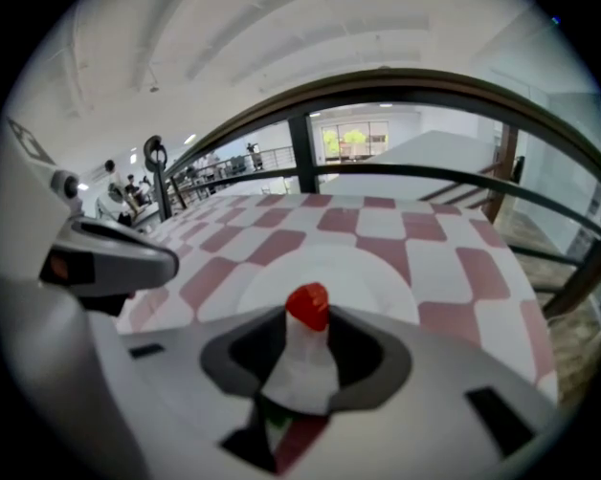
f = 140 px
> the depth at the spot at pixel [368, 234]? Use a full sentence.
In this image, the depth of the spot at pixel [368, 234] is roughly 0.201m.
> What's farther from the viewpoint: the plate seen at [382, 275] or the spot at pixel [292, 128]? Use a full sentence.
Depth comparison of the plate seen at [382, 275] and the spot at pixel [292, 128]: the farther is the spot at pixel [292, 128].
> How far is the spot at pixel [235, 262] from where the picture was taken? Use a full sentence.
The z-distance from the camera to the spot at pixel [235, 262] is 0.202m.
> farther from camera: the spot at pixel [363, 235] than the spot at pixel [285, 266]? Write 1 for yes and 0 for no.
1
